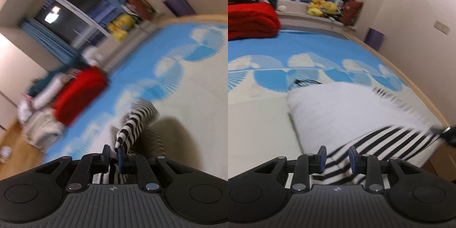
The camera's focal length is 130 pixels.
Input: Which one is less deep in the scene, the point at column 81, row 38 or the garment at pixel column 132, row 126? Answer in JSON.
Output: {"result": "garment at pixel column 132, row 126"}
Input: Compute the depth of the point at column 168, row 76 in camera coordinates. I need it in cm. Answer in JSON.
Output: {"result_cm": 52}
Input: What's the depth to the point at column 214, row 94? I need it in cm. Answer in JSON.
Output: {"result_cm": 28}
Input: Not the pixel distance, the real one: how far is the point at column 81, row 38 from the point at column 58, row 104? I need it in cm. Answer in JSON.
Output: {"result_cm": 187}
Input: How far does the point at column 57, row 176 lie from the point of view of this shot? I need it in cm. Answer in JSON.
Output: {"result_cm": 6}
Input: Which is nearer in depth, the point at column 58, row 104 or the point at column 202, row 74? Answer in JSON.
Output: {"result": "point at column 202, row 74"}
